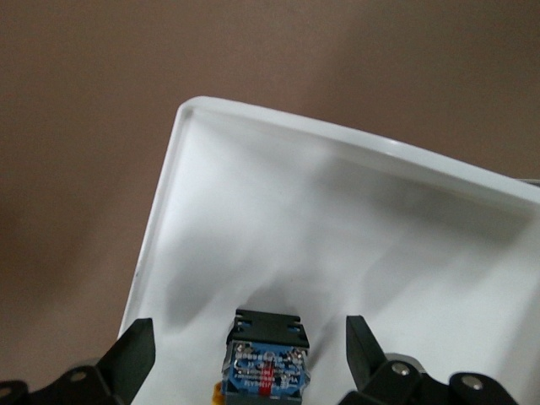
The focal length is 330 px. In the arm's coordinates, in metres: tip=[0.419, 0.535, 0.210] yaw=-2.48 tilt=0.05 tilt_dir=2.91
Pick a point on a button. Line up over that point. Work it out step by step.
Button: pixel (266, 359)
Going straight down, the gripper lands at: (250, 322)
Gap right in the image ~ 0.007 m
Gap up in the image ~ -0.011 m
Image right, in the arm's axes = (cos(yaw), sin(yaw)) = (cos(-2.48), sin(-2.48)) = (-0.789, -0.614)
Image up, in the arm's axes = (-sin(yaw), cos(yaw)) = (0.614, -0.789)
Move = gap right * image right + gap up * image up = 0.007 * (-0.789, -0.614) + (-0.011) * (0.614, -0.789) = (-0.012, 0.004) m
Goal = tip + move = (0.419, 0.535) + (-0.012, 0.004) = (0.407, 0.539) m
Distance to move = sqrt((-0.012)**2 + 0.004**2) = 0.013 m
Lined up to begin with (within 0.02 m)? 0.013 < 0.02, so yes
